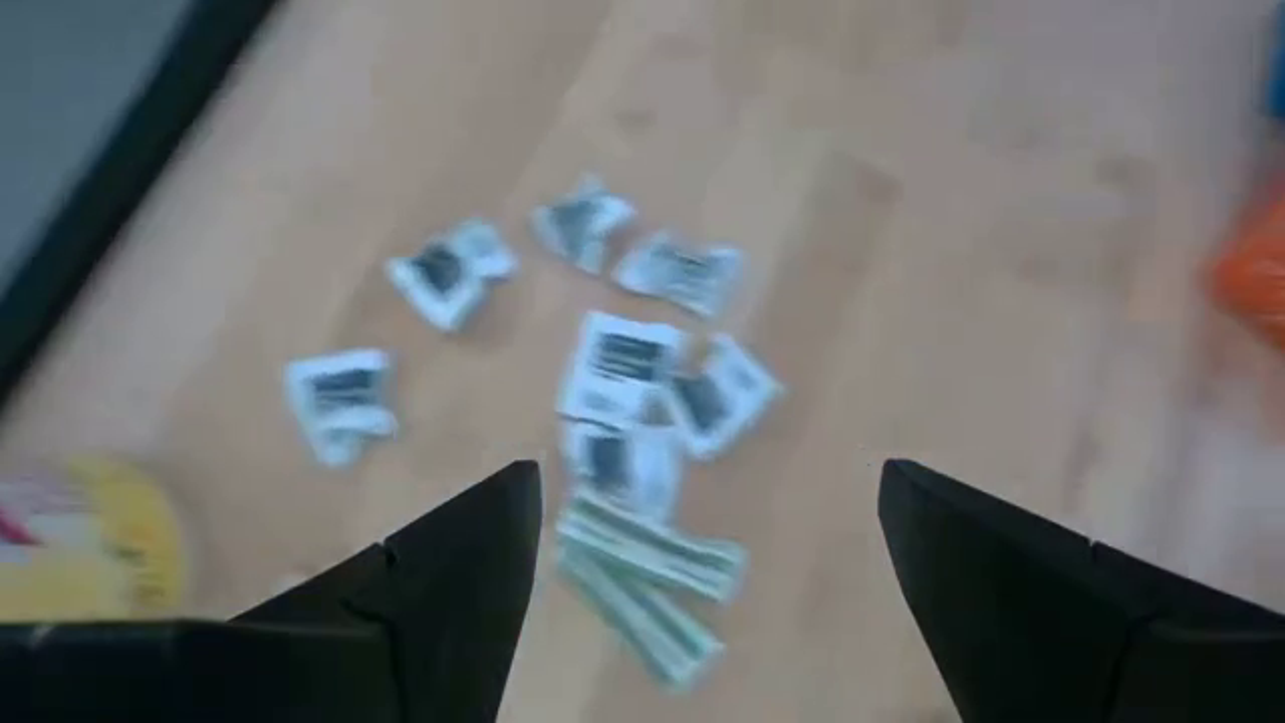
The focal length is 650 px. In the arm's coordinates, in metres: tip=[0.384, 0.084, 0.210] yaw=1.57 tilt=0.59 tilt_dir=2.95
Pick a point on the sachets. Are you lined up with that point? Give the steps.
Sachets: pixel (641, 370)
Going straight down, the gripper lands at: (618, 506)
Gap right in the image: about 0.011 m
Gap up in the image: about 0.066 m
Image right, in the arm's axes = (cos(yaw), sin(yaw)) = (cos(1.57), sin(1.57)) = (0.001, 1.000)
Image up, in the arm's axes = (-sin(yaw), cos(yaw)) = (-1.000, 0.001)
Move = gap right * image right + gap up * image up = 0.011 * (0.001, 1.000) + 0.066 * (-1.000, 0.001) = (-0.066, 0.011) m
Target = tip + move = (0.384, 0.084) + (-0.066, 0.011) = (0.318, 0.095) m
Distance to move = sqrt((-0.066)^2 + 0.011^2) = 0.067 m
Lined up (within 0.02 m)? 0.067 >= 0.02, so no
